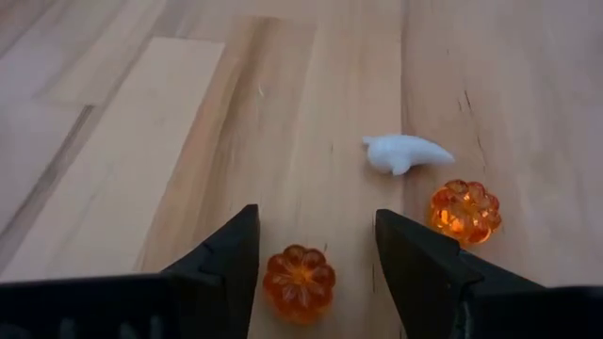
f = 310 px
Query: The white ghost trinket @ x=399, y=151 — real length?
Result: 3.3 centimeters
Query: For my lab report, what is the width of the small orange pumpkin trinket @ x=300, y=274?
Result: 2.2 centimeters
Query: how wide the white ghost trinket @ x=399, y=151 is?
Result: 1.3 centimeters
